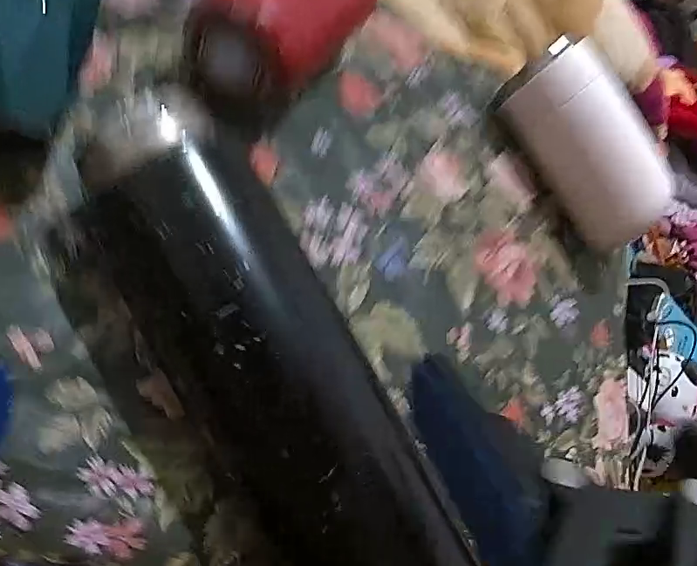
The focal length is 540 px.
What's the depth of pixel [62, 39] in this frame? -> Around 15.3cm
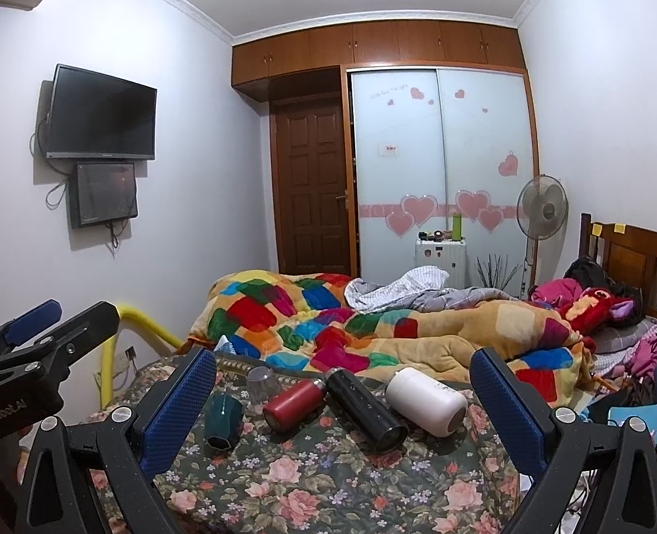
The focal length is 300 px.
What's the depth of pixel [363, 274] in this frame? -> Around 247.0cm
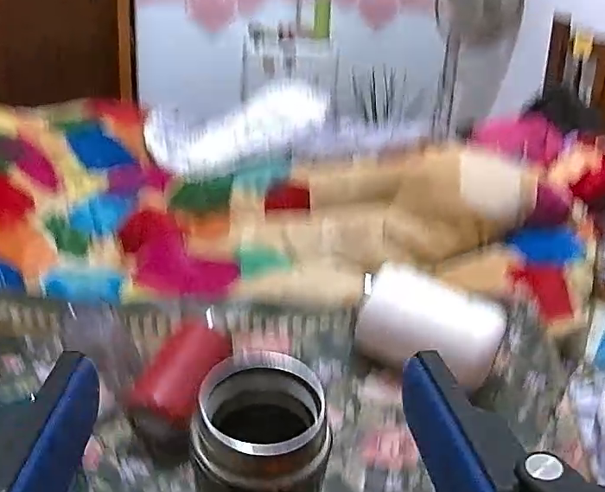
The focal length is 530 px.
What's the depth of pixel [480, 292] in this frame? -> Around 77.4cm
